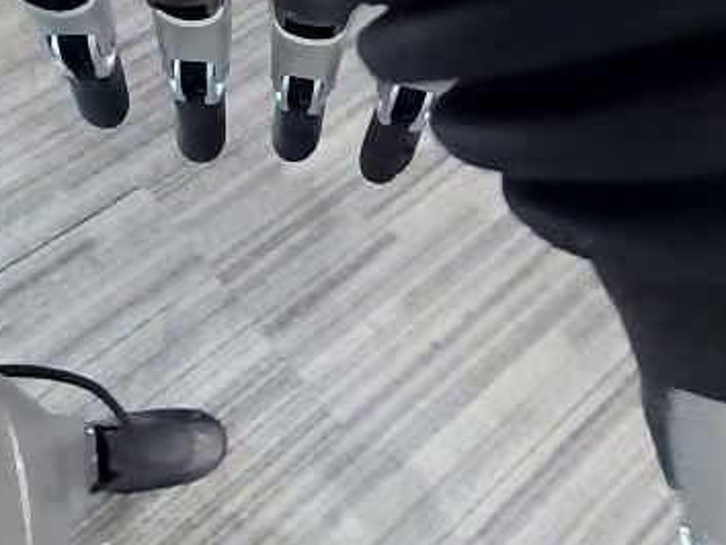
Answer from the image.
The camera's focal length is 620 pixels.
Verify: point 560,7 has smaller depth from the camera than point 122,316.

Yes.

I want to know how far point 17,263 is from the camera. Answer in centimeters. No need to be exact. Spell it out.

Fifty-eight centimetres.

Estimate how far from the lens point 595,384 is. Answer in centimeters. No need to be exact. Spell it out.

Sixty-six centimetres.

